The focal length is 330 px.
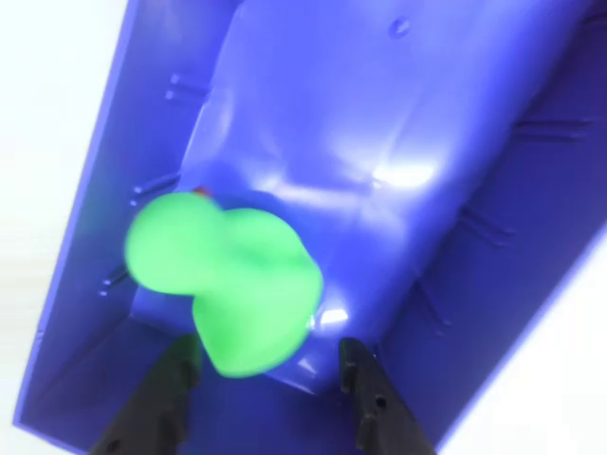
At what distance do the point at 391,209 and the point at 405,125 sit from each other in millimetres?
33

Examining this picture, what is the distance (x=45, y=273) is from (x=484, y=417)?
0.733ft

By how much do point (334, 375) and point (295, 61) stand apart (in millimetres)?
135

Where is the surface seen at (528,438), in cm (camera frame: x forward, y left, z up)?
(16.2, -12.5, -9.4)

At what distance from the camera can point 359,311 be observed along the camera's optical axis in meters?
0.147

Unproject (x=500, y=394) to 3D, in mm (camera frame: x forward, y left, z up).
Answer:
(160, -108, -71)

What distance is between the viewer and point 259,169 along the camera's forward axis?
0.135 meters

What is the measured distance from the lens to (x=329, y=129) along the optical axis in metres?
0.128

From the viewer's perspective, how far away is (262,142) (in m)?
0.132

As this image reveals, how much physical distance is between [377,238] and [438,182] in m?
0.032

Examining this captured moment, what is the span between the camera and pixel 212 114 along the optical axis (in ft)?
0.420

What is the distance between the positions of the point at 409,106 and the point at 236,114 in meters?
0.066

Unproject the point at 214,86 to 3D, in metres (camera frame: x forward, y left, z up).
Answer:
(0.125, 0.024, 0.062)

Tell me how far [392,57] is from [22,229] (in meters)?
0.173

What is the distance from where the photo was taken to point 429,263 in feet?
0.445

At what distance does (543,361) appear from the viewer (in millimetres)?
156

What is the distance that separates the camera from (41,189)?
0.148 meters

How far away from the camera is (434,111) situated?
0.124 metres
